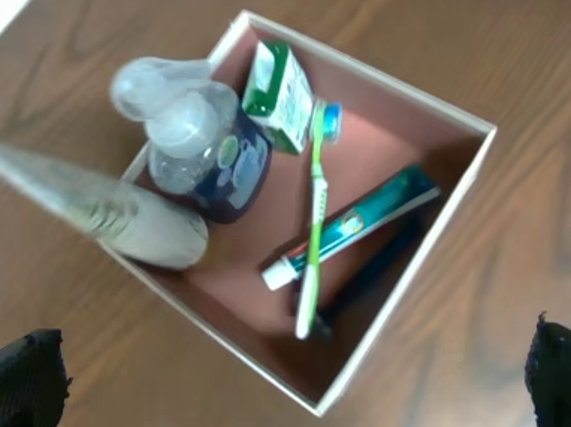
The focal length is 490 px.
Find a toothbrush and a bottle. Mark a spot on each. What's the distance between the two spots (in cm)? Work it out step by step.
Toothbrush: at (328, 114), depth ≈ 39.1 cm
Bottle: at (211, 154), depth ≈ 31.1 cm
Gap in the image plane ≈ 8.9 cm
Depth gap = 39.1 − 31.1 = 8.0 cm
Total distance = √(gap in the image plane² + depth gap²) = √(8.9² + 8.0²) = 12.0 cm
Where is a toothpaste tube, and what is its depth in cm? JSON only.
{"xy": [410, 188], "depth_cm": 36.9}
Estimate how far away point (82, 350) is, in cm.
39.7
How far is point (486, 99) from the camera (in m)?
0.384
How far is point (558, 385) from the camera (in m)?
0.085
